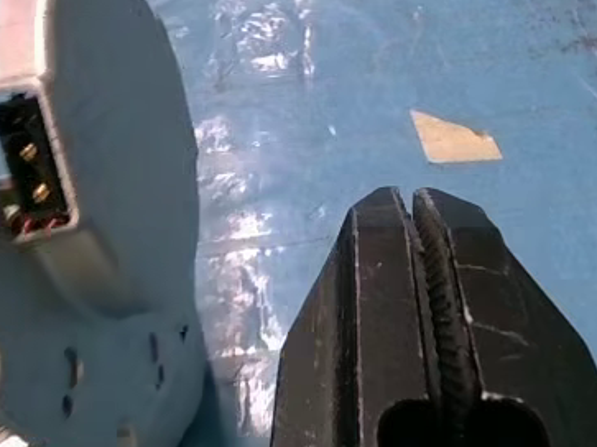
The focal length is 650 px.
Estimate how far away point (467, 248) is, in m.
0.07
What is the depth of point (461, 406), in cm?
6.1
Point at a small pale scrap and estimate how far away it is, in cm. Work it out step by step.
Pixel: (454, 137)
Endpoints: (417, 134), (498, 160)
Size in pixels = √((498 - 417)² + (160 - 134)²) = 85 px
True size ≈ 2.9 cm
Depth = focal length · true size / size in pixels = 650 · 2.9 / 85 = 22.2 cm
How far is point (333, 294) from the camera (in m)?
0.07
